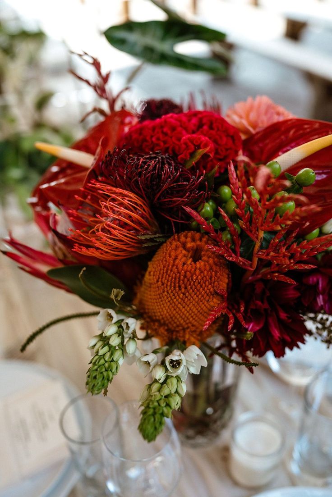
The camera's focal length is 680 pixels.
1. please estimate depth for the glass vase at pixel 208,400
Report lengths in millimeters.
691 millimeters.
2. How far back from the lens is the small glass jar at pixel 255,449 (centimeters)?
70.6 centimeters.
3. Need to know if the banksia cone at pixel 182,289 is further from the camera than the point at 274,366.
No.
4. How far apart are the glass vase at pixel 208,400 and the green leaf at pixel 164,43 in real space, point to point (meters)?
0.437 meters.
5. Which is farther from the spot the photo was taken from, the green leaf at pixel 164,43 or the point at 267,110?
The green leaf at pixel 164,43.
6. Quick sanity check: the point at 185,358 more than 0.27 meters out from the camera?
Yes.
